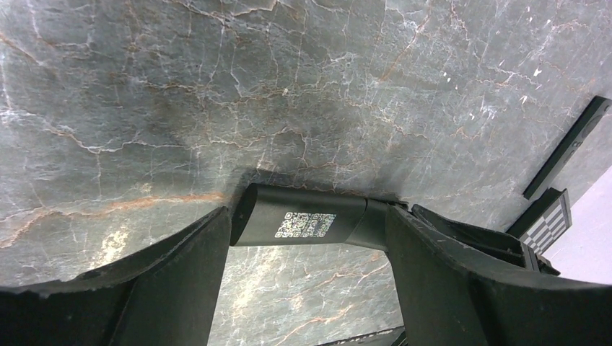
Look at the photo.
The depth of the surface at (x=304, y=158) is 17.8 centimetres.
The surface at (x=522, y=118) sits 29.8 centimetres from the camera.
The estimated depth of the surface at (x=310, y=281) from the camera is 26.2 centimetres.
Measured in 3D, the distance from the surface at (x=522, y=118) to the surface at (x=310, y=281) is 25.2 centimetres.
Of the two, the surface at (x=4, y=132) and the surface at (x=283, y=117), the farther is the surface at (x=283, y=117).
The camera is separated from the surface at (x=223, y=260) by 13.6 centimetres.
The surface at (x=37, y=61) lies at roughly 9.6 centimetres from the camera.
